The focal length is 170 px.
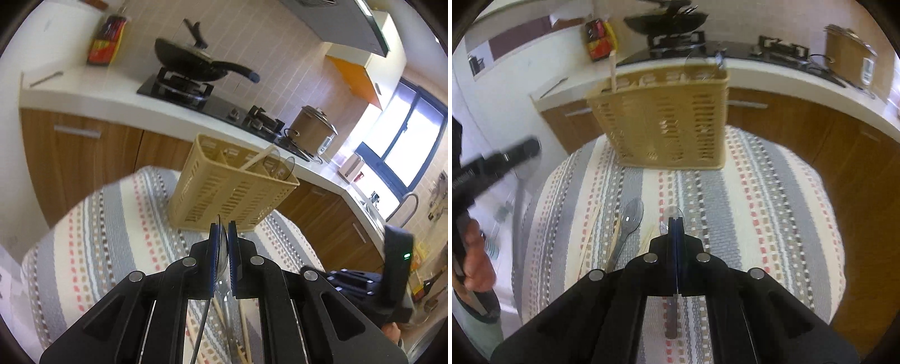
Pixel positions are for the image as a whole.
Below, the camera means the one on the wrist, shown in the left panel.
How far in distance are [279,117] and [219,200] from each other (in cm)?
105.1

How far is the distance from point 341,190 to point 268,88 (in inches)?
29.62

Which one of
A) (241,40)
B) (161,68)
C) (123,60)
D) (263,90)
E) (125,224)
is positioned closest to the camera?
(125,224)

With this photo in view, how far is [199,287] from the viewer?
6.7 cm

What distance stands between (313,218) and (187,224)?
0.978 metres

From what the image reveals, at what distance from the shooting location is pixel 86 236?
7.14 inches

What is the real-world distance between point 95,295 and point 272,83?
1.176m

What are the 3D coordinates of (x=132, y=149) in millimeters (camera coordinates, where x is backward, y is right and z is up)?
(-379, -225, 89)

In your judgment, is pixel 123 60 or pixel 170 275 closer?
pixel 170 275

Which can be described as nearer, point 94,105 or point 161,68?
point 94,105

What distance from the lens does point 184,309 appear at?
0.170 feet

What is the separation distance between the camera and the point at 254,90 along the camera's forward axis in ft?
2.986

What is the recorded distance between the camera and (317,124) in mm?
816

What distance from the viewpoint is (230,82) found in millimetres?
848

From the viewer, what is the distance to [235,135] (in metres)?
0.436

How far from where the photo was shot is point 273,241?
1.179 feet

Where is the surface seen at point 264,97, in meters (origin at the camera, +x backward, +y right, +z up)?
(-0.958, 0.256, 0.551)
